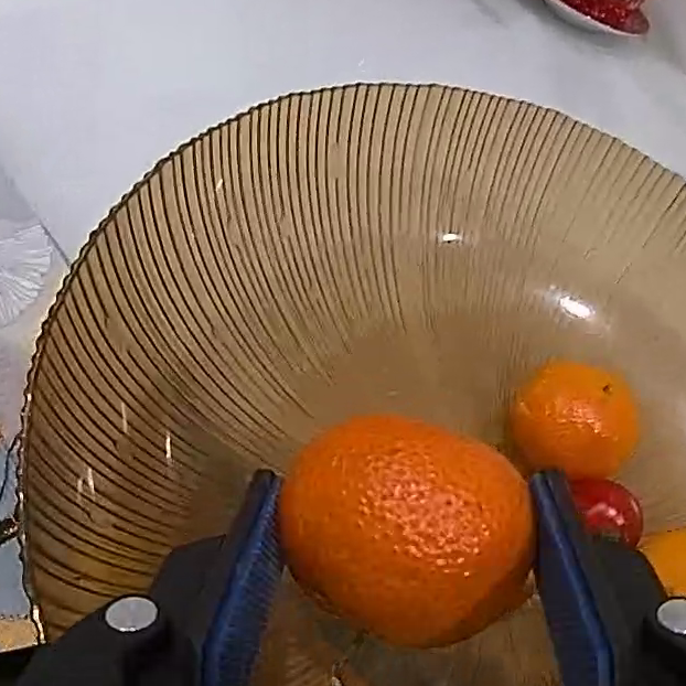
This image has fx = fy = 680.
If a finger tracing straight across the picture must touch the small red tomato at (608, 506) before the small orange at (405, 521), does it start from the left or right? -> right
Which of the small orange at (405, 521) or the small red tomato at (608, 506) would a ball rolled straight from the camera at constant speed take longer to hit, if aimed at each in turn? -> the small red tomato
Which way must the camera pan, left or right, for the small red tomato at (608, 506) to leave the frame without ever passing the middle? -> left
